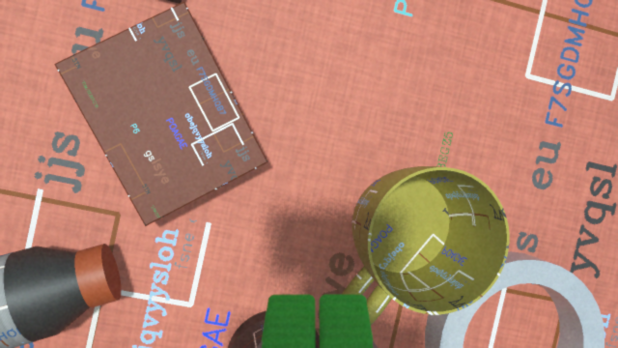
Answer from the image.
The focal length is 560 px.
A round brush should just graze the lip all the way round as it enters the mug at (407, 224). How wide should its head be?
7.0cm.
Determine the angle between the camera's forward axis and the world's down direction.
10 deg.
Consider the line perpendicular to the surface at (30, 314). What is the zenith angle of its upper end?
13 deg.
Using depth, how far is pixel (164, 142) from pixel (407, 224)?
14.7cm.
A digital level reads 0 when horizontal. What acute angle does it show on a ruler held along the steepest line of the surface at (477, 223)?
85 deg.
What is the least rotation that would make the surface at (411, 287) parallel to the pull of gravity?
7 deg.
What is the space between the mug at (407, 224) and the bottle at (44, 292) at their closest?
11.0cm.
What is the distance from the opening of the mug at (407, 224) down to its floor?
5.8cm.
